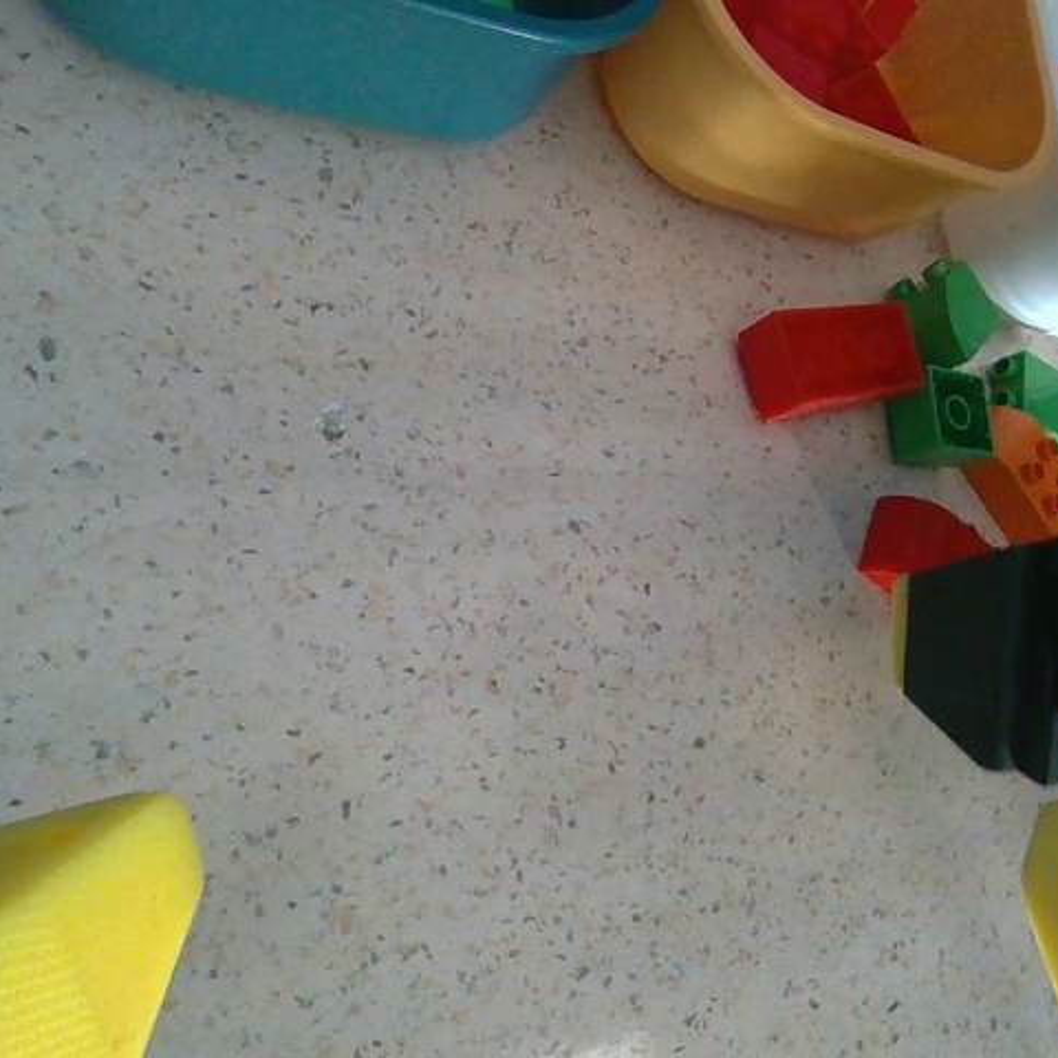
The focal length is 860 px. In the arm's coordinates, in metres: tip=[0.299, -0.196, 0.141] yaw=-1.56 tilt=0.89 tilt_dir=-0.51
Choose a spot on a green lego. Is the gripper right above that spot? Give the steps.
Green lego: pixel (942, 428)
Going straight down, the gripper lands at: (323, 796)
Gap right in the image: about 0.204 m
Gap up in the image: about 0.127 m
Image right, in the arm's axes = (cos(yaw), sin(yaw)) = (cos(-1.56), sin(-1.56)) = (0.011, -1.000)
Image up, in the arm's axes = (-sin(yaw), cos(yaw)) = (1.000, 0.011)
Move = gap right * image right + gap up * image up = 0.204 * (0.011, -1.000) + 0.127 * (1.000, 0.011) = (0.129, -0.203) m
Goal = tip + move = (0.299, -0.196) + (0.129, -0.203) = (0.428, -0.399) m
Distance to move = sqrt(0.129^2 + (-0.203)^2) = 0.241 m
Lined up (within 0.02 m)? 0.241 >= 0.02, so no
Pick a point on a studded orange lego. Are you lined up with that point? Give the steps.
Studded orange lego: pixel (1026, 486)
Going straight down, the gripper lands at: (323, 796)
Gap right in the image: about 0.248 m
Gap up in the image: about 0.111 m
Image right, in the arm's axes = (cos(yaw), sin(yaw)) = (cos(-1.56), sin(-1.56)) = (0.011, -1.000)
Image up, in the arm's axes = (-sin(yaw), cos(yaw)) = (1.000, 0.011)
Move = gap right * image right + gap up * image up = 0.248 * (0.011, -1.000) + 0.111 * (1.000, 0.011) = (0.114, -0.247) m
Goal = tip + move = (0.299, -0.196) + (0.114, -0.247) = (0.413, -0.443) m
Distance to move = sqrt(0.114^2 + (-0.247)^2) = 0.272 m
Lined up (within 0.02 m)? 0.272 >= 0.02, so no
